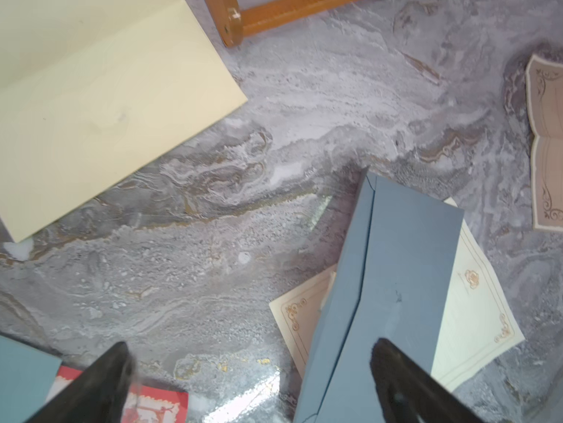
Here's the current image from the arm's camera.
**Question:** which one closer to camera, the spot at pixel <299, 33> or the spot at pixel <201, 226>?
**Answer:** The spot at pixel <201, 226>.

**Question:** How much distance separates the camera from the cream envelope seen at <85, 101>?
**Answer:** 19.4 cm.

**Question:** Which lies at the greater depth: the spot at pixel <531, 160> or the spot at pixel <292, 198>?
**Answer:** The spot at pixel <531, 160>.

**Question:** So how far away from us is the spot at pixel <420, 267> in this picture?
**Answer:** 24.4 cm.

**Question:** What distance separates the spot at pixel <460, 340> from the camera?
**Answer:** 25.7 cm.

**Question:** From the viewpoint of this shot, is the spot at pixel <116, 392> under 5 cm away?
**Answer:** No.

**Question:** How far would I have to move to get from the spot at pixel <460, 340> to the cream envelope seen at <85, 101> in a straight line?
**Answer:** 39.7 cm.

